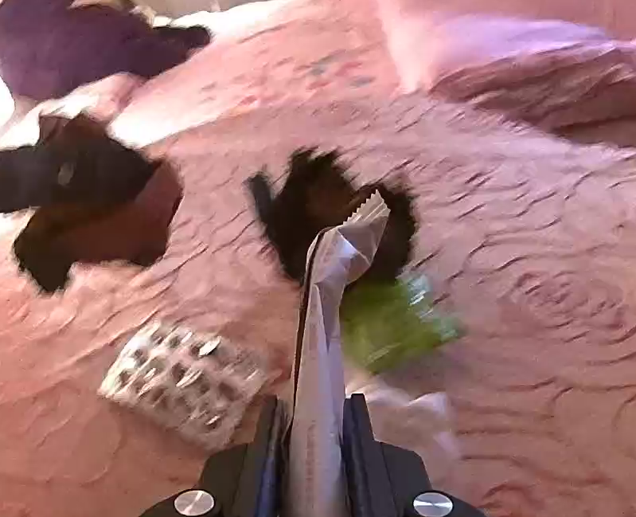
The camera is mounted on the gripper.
- I need to know which is nearer the camera, point (x=346, y=17) or the green wrapper. Write 'absent' for anything that's not in the picture.
- The green wrapper.
- Tell me how far it is between point (x=531, y=205) and the silver blister sheet @ (x=184, y=383). Write 'absent' for anything that's not in the picture.
- ~9.6 in.
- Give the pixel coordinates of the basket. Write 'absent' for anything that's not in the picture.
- absent
- What's the depth of point (x=455, y=354) in this frame?
- ~9.0 in.
- Please tell me the depth of point (x=197, y=315) as seen from the camera.
- ~11.2 in.
